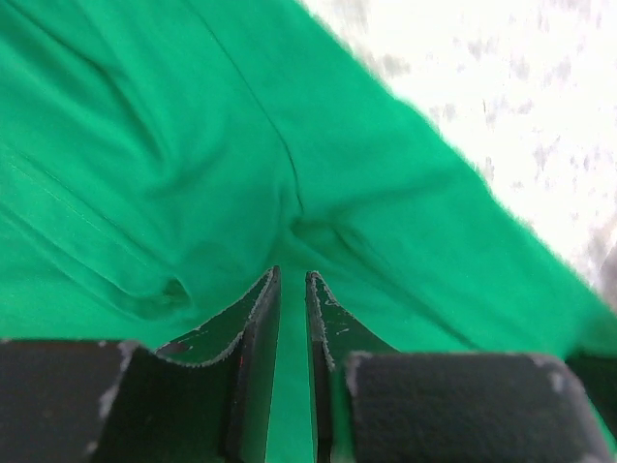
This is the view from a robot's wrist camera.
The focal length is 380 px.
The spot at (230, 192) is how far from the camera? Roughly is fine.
approx. 19 cm

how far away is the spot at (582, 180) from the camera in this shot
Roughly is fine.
approx. 27 cm

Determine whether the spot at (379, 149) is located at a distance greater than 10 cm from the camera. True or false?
true

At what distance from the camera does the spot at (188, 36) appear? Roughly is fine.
approx. 17 cm

